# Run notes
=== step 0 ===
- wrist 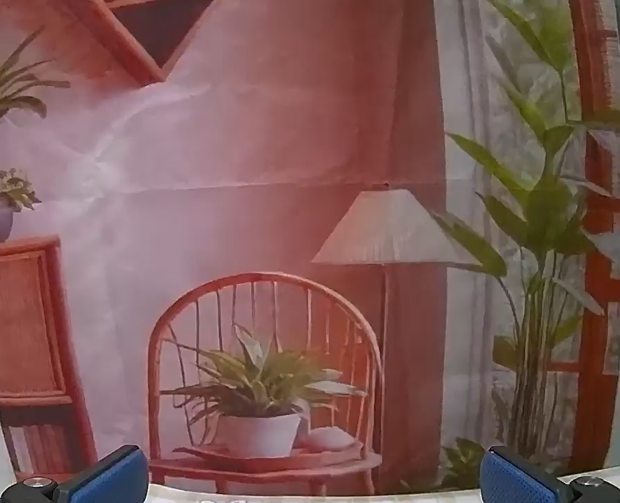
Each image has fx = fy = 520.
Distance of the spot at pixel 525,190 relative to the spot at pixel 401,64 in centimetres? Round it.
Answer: 30
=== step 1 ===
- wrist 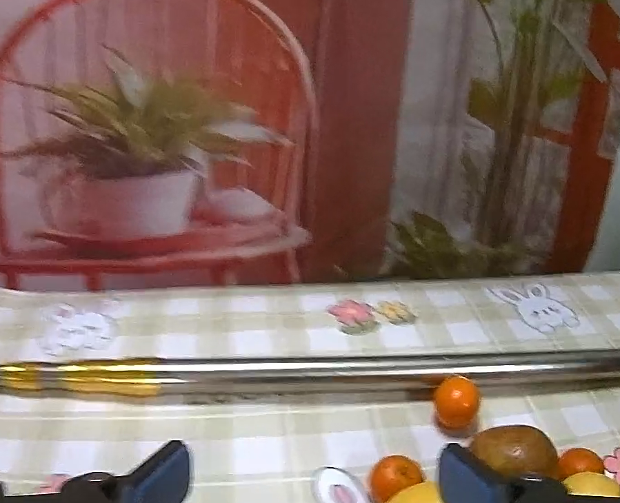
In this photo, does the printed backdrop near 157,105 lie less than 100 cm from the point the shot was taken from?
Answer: Yes.
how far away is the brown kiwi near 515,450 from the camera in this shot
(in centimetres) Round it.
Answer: 27
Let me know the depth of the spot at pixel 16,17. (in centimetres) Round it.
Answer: 48
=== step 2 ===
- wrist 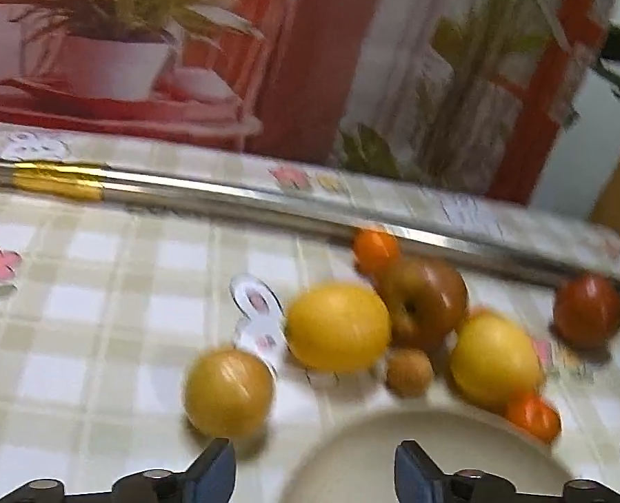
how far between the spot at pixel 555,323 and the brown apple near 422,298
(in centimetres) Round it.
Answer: 19
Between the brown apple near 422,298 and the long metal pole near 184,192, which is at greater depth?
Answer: long metal pole
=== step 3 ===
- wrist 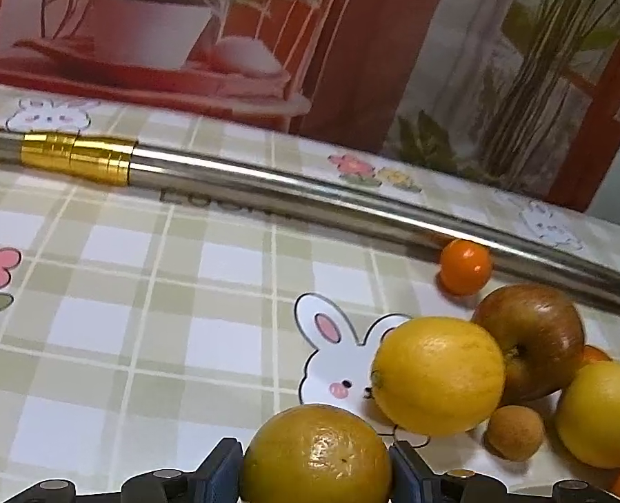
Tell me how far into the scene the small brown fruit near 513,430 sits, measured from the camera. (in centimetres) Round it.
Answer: 22
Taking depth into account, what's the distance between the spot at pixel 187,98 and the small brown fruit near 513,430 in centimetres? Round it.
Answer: 54
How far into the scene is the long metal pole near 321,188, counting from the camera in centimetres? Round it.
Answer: 33
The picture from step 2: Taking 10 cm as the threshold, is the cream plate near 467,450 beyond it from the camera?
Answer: Yes.
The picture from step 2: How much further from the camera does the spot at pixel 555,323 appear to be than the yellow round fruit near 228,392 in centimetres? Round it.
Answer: 20
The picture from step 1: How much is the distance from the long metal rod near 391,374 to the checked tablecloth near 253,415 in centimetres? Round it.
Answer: 11
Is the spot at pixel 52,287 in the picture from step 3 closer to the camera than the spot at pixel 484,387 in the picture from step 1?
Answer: Yes.
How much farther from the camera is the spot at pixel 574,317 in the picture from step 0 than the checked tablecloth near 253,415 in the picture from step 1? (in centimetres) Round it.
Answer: 50
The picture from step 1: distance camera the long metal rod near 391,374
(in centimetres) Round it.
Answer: 38
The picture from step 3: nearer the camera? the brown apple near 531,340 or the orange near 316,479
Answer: orange
